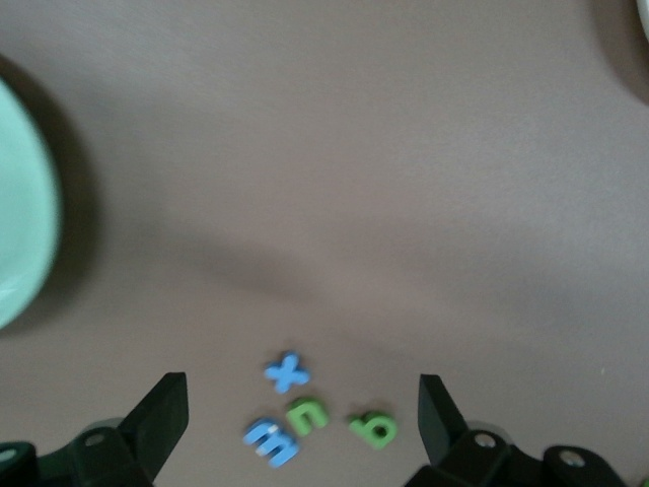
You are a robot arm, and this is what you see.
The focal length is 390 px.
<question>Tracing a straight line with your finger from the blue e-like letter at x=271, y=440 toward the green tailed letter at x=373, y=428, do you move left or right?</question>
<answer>right</answer>
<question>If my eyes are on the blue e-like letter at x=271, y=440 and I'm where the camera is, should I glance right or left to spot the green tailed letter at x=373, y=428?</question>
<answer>right</answer>
